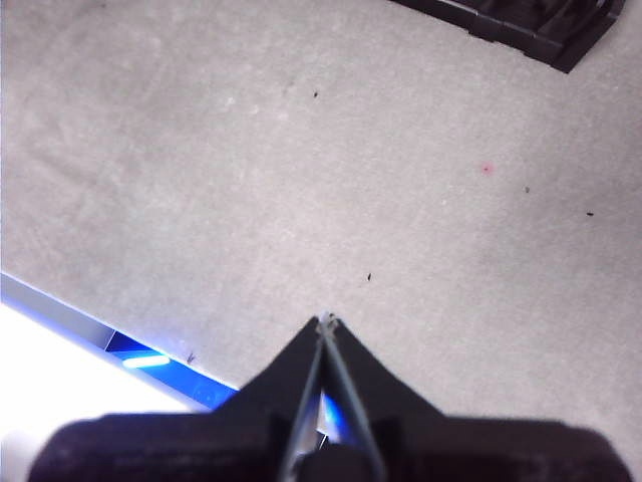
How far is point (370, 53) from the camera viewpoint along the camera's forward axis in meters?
0.396

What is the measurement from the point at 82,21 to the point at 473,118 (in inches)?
14.25

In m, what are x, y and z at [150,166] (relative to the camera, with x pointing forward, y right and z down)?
(0.396, -0.155, -0.064)

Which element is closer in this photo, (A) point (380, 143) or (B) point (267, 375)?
(B) point (267, 375)

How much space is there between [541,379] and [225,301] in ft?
0.855

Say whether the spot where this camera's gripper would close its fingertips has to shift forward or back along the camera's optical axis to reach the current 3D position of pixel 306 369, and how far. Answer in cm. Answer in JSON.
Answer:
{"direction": "back", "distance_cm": 3.7}

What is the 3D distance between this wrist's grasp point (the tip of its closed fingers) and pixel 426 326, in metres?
0.250

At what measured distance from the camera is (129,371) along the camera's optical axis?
382 millimetres

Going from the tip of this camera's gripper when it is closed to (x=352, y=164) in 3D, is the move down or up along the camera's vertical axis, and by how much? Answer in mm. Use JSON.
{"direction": "up", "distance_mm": 90}

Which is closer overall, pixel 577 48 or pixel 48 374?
pixel 577 48

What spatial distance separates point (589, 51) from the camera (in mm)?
384

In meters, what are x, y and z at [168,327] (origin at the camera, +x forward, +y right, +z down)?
(0.379, -0.135, 0.074)

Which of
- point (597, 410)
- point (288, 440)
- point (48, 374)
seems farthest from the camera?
point (48, 374)

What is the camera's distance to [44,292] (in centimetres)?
38.8

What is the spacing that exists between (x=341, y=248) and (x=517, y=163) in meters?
0.162

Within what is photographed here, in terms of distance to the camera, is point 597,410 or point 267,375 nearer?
point 267,375

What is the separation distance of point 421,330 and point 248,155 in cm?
20.8

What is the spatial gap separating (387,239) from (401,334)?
0.079 meters

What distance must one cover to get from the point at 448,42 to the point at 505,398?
0.299 meters

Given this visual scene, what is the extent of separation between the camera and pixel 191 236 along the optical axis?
1.269 feet

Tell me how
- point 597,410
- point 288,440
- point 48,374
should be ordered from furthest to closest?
point 48,374 → point 597,410 → point 288,440

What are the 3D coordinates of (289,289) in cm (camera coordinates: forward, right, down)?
(37.7, -3.3, 4.2)

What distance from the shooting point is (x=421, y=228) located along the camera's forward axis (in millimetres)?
375

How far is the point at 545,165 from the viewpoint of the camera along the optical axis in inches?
14.75

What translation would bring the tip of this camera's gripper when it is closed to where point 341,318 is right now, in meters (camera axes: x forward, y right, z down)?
(0.238, 0.010, 0.039)

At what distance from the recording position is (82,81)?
0.407 meters

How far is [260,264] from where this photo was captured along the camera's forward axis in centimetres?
38.1
